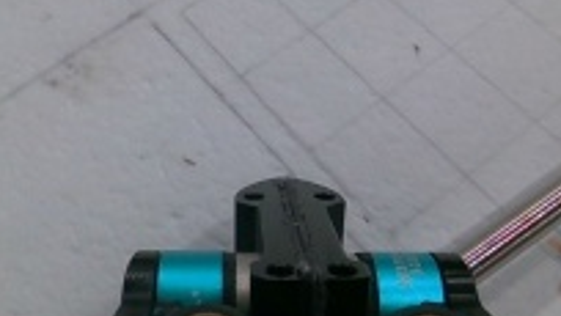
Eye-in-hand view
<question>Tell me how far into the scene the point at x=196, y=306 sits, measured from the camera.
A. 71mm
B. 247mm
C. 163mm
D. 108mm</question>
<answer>A.</answer>
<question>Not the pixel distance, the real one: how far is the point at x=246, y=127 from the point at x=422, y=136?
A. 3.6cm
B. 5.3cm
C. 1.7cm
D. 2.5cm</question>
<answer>A.</answer>
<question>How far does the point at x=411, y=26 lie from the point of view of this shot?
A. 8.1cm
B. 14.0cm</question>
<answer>B.</answer>
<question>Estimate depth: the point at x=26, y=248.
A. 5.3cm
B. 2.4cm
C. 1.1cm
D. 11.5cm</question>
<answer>D.</answer>
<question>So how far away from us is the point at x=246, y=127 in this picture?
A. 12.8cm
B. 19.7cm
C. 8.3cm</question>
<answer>A.</answer>
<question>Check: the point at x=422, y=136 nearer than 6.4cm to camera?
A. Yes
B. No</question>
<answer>B.</answer>
